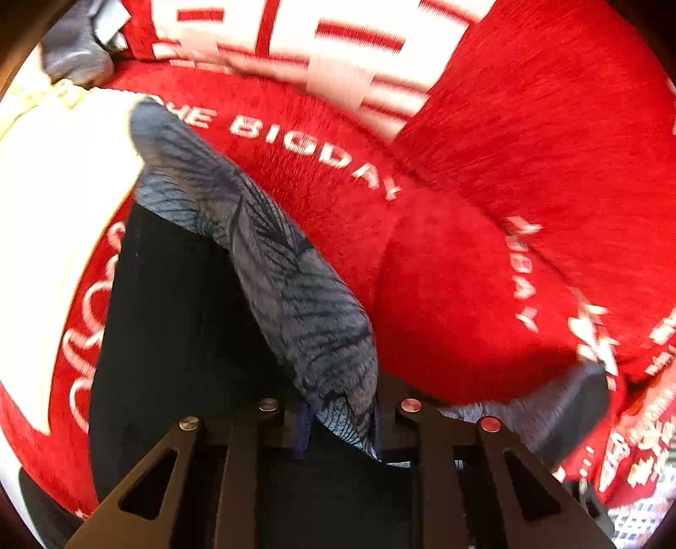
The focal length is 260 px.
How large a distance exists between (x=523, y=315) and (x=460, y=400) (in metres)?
0.151

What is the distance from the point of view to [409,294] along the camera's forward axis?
247 mm

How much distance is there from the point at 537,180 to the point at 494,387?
24.3 cm

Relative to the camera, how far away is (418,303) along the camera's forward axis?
24.6 cm

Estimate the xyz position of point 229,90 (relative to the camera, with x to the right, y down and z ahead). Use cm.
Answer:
(-12.4, -22.1, 21.2)

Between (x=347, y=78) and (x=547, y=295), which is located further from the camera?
(x=547, y=295)

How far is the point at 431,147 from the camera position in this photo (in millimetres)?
263

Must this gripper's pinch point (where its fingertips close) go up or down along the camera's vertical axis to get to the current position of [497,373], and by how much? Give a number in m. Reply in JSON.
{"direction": "down", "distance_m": 0.062}

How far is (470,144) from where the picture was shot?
0.781 feet

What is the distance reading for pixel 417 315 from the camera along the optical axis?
241 millimetres

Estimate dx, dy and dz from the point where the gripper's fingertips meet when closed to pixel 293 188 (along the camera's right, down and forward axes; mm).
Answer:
(-40, -121, 86)

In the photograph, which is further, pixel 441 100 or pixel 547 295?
pixel 547 295

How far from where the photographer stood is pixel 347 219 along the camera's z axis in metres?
0.242

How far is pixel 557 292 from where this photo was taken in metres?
0.308

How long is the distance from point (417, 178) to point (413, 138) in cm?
5.4

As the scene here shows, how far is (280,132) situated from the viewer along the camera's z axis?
0.220 meters

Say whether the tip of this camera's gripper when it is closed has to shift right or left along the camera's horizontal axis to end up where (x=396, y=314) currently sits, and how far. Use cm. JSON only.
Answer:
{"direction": "right", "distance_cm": 5.3}

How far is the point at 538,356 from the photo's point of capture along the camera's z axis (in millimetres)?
262

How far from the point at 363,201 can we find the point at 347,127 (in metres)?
0.105

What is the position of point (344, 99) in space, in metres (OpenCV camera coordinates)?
(0.007, -0.220, 0.249)

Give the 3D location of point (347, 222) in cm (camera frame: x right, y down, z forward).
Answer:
(0.8, -6.0, 24.1)

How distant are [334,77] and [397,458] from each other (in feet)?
1.097

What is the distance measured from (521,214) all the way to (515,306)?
0.391 ft

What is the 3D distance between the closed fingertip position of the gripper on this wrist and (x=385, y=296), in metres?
0.120
